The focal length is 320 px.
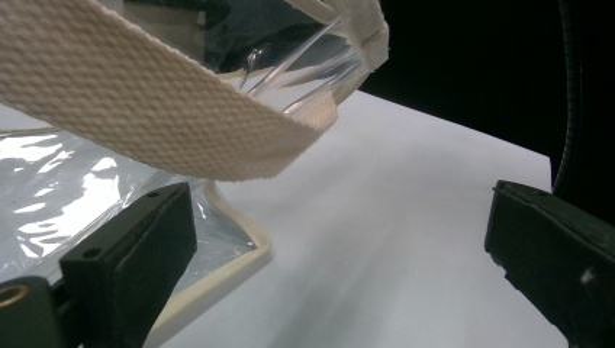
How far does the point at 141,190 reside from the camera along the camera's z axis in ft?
0.750

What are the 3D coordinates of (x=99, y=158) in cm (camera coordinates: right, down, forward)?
(-16.8, -1.2, 25.2)

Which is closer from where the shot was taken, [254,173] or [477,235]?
[254,173]

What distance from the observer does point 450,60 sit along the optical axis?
1.961 feet

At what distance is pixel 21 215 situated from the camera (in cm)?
18.7

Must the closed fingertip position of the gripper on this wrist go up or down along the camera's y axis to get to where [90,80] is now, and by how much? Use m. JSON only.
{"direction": "up", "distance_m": 0.024}

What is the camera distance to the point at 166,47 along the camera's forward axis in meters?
0.060

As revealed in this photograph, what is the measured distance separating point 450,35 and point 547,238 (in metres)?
0.626

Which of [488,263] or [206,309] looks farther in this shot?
[488,263]

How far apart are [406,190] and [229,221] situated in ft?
0.617

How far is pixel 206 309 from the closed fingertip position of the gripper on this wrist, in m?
0.099

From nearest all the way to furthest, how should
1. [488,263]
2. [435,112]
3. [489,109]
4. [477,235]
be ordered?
[488,263] → [477,235] → [489,109] → [435,112]

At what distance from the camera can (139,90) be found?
6.2 centimetres

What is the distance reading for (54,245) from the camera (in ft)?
0.568

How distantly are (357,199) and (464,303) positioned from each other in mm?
118

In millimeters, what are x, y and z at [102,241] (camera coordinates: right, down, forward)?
(-41, 14, 62)

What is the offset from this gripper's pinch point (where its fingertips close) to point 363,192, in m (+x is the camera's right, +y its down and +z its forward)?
(0.043, 0.011, 0.186)

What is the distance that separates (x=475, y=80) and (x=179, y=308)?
624 mm

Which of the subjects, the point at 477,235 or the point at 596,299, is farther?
the point at 477,235

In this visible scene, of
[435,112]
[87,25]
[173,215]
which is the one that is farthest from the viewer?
[435,112]

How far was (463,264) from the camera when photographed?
0.232 m

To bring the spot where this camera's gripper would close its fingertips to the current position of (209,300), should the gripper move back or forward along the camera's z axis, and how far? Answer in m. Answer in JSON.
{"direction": "forward", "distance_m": 0.048}

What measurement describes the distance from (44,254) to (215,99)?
0.168 meters

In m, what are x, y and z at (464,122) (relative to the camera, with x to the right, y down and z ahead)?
(0.314, -0.101, 0.620)

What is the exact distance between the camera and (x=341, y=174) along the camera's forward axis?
0.319m

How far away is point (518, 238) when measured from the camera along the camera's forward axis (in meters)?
0.072

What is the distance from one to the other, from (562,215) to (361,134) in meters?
0.382
